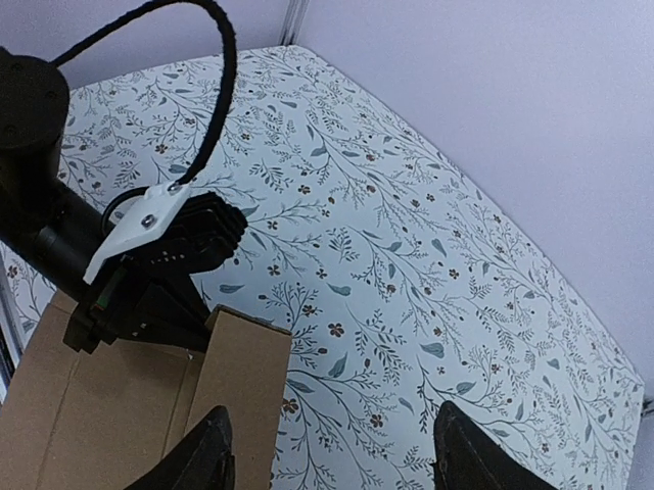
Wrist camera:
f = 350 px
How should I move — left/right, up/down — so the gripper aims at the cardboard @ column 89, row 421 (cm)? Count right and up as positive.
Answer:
-17.8, -11.4
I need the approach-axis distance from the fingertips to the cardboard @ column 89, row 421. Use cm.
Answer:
5.8
